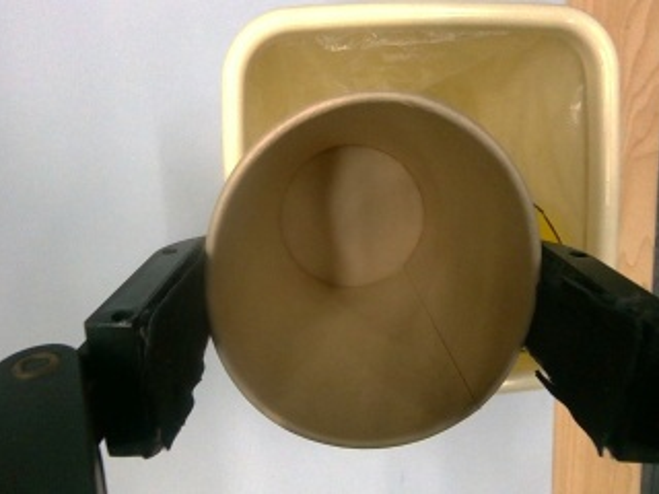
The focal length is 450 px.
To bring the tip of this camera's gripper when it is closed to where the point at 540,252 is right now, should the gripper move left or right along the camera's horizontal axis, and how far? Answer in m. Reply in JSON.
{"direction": "right", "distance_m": 0.036}

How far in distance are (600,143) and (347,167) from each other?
0.363ft

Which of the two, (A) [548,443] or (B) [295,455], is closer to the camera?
(B) [295,455]

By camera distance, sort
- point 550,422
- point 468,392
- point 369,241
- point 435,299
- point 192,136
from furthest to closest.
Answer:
1. point 550,422
2. point 192,136
3. point 369,241
4. point 435,299
5. point 468,392

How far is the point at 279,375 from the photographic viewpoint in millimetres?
103

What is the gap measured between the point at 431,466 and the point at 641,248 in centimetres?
25.3

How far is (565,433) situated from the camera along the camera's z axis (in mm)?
382

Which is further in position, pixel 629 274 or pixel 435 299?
pixel 629 274

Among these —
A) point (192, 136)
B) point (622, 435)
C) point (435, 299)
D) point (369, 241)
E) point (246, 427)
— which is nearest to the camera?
point (622, 435)

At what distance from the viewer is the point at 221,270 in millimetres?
92

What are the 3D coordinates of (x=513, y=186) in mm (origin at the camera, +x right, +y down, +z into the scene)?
(36, -12, 87)

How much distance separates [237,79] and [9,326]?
0.268 metres

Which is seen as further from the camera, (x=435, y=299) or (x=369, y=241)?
(x=369, y=241)

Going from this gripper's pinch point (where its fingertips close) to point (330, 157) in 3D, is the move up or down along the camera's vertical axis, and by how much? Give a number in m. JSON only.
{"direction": "up", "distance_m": 0.039}

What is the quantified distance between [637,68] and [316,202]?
33.3 cm

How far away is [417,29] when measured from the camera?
0.177 metres

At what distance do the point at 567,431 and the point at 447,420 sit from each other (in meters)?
0.358

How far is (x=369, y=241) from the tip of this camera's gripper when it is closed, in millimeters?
60

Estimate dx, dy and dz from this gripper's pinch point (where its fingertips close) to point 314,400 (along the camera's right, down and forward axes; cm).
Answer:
(-1.0, 2.9, -1.0)

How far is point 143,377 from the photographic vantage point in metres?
0.067

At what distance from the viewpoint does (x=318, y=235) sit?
0.170m

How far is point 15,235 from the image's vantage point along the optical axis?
30.0 cm

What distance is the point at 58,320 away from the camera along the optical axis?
312 mm

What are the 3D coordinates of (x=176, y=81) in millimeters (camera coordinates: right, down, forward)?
(-103, -111, 297)

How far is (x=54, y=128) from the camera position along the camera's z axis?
0.959 feet

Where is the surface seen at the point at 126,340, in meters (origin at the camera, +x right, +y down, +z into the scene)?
(-0.030, 0.014, 0.065)

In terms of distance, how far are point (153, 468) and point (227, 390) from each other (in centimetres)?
8.4
